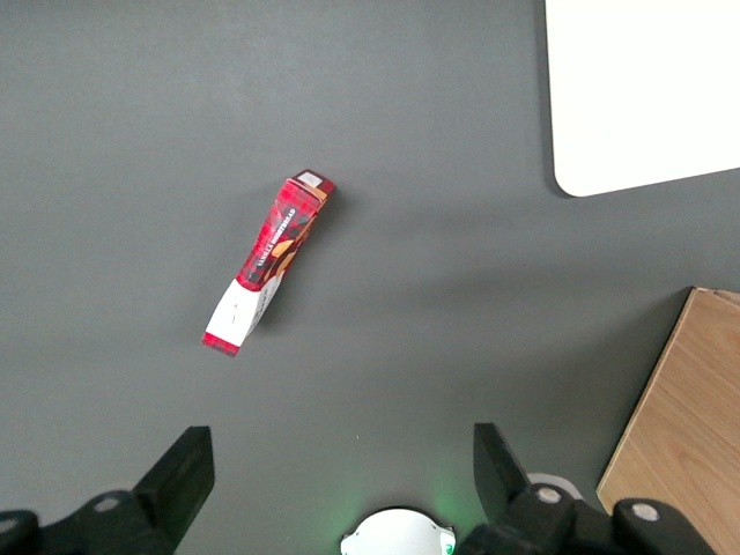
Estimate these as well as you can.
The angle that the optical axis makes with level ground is 70 degrees.
